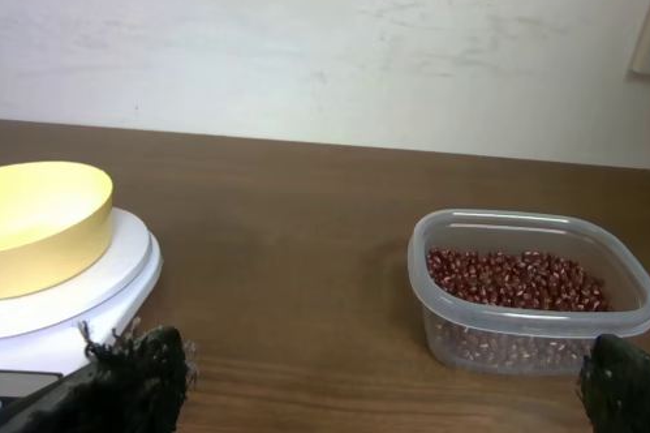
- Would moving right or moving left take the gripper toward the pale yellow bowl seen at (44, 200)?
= left
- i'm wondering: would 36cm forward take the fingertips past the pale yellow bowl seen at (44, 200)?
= yes
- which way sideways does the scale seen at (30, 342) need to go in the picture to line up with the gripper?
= right
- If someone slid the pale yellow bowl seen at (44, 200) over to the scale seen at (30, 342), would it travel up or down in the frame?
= down
